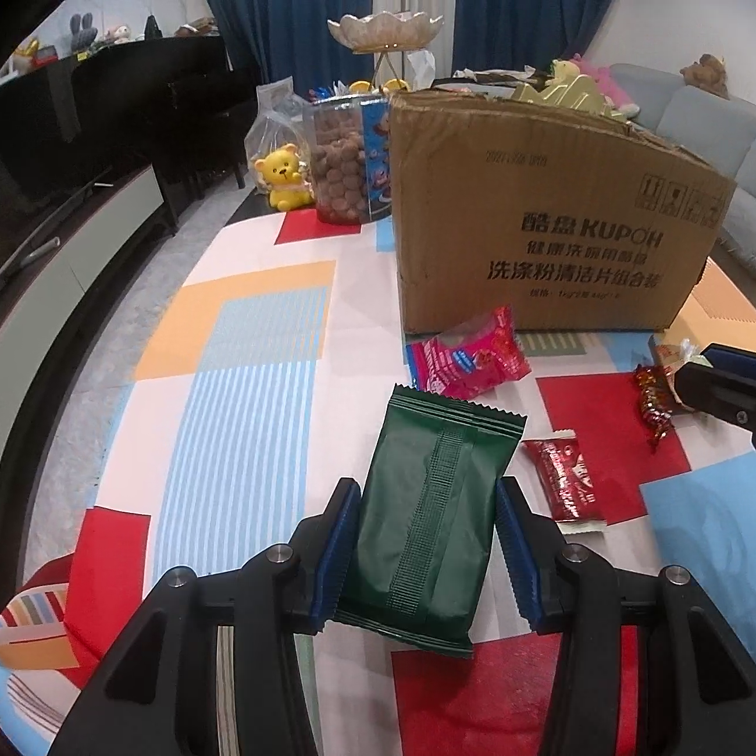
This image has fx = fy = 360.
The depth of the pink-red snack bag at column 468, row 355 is 7.7 inches.
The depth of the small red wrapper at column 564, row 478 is 6.6 inches.
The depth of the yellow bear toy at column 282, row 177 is 13.8 inches.
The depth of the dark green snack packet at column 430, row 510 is 4.4 inches.
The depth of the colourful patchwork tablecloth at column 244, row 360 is 9.3 inches.
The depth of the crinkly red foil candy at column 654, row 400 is 7.9 inches.
